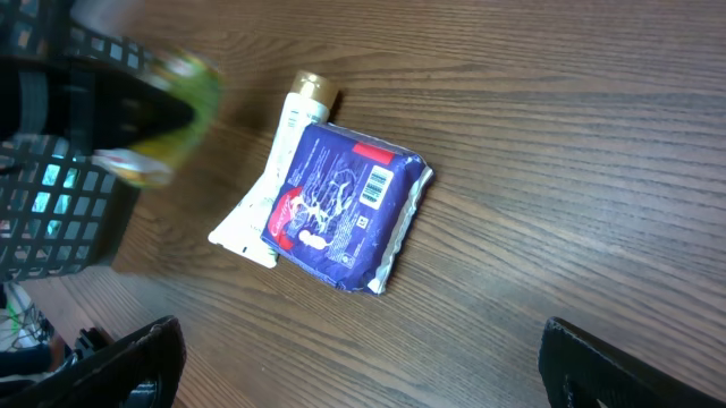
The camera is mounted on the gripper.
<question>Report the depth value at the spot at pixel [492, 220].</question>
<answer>30.9 cm</answer>
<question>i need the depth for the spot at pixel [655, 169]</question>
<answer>26.1 cm</answer>
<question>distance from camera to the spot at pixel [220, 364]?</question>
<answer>43.2 cm</answer>
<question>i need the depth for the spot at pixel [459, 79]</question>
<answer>34.3 cm</answer>
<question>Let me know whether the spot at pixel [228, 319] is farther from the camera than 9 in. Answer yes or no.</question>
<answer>Yes</answer>
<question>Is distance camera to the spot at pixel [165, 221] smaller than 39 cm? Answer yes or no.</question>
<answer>No</answer>
